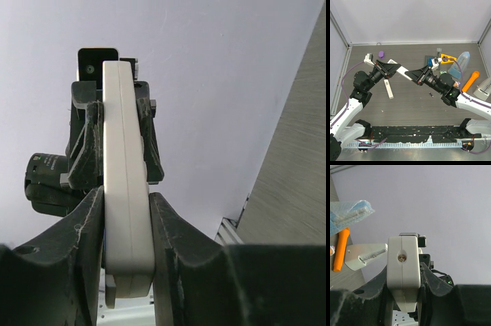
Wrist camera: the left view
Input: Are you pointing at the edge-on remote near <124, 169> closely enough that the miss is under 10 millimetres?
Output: no
